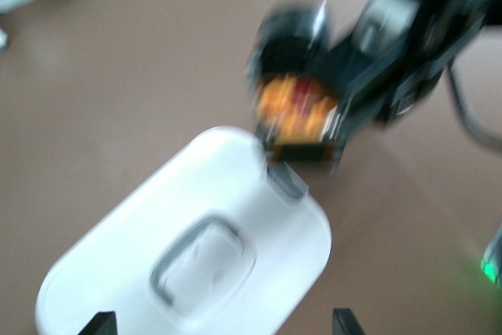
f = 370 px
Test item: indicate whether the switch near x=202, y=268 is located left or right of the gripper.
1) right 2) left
2)
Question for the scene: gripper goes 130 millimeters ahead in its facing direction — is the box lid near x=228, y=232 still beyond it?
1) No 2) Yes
2)
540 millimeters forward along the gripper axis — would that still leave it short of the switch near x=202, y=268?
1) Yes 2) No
2)
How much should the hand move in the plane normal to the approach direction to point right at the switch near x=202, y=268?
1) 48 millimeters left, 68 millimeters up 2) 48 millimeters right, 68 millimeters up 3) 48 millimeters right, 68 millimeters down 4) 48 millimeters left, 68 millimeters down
4)
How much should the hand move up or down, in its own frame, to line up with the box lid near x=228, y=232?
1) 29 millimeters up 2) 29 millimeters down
2)
